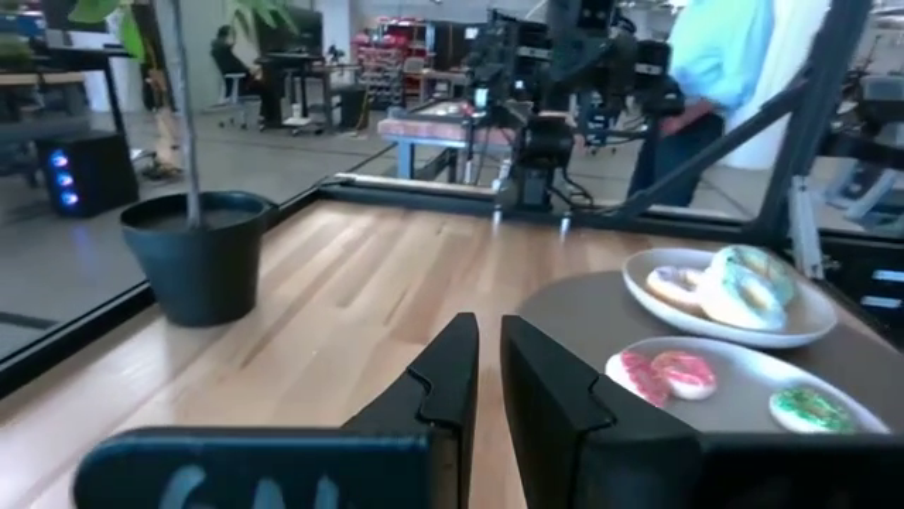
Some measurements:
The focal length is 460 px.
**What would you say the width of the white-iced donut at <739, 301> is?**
3in

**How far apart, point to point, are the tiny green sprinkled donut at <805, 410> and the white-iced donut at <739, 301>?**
5in

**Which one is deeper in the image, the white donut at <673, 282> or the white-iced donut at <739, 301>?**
the white donut

